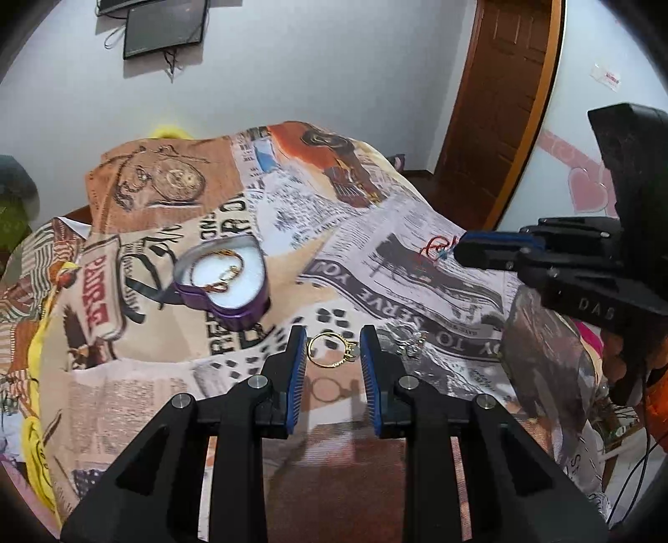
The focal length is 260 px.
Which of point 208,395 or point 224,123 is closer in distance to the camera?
point 208,395

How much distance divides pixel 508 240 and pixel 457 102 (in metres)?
2.19

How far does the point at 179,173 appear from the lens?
1.530ft

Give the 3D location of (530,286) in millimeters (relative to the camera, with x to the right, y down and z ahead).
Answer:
(96, 8, 100)

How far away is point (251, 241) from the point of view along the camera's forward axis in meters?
0.27

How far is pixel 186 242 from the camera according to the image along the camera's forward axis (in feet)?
0.91

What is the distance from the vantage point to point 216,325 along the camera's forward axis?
8.80 inches

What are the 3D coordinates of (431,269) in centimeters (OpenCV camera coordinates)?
(11.4, 0.0, 28.9)

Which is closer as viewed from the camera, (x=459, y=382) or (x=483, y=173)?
(x=459, y=382)

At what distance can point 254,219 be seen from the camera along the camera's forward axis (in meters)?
0.34

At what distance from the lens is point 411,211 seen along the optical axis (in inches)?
16.11

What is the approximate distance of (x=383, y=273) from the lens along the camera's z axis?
0.26 m

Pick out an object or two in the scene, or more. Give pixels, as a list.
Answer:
- ring (332, 350)

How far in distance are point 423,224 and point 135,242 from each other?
0.44m

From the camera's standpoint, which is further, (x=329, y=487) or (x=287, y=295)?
(x=287, y=295)

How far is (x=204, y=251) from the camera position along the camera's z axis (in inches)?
10.02

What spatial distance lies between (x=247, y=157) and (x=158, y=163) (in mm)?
265

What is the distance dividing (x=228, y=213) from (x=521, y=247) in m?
0.34
